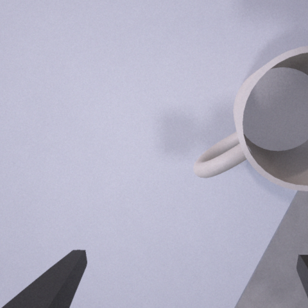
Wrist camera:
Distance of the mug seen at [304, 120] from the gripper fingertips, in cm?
Around 15.4 cm to the mug seen at [304, 120].

